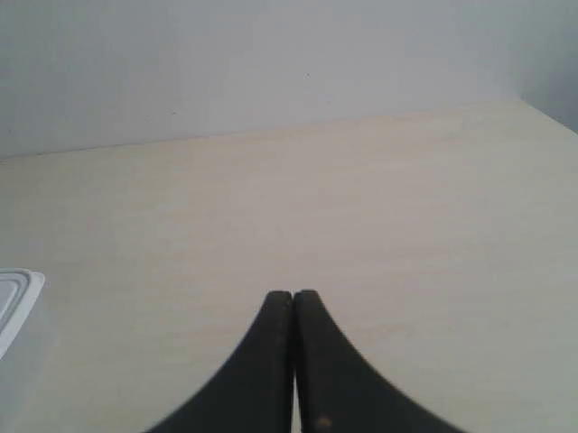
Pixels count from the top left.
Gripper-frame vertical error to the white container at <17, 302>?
10.9 cm down
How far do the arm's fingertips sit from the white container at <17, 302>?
28.5 cm
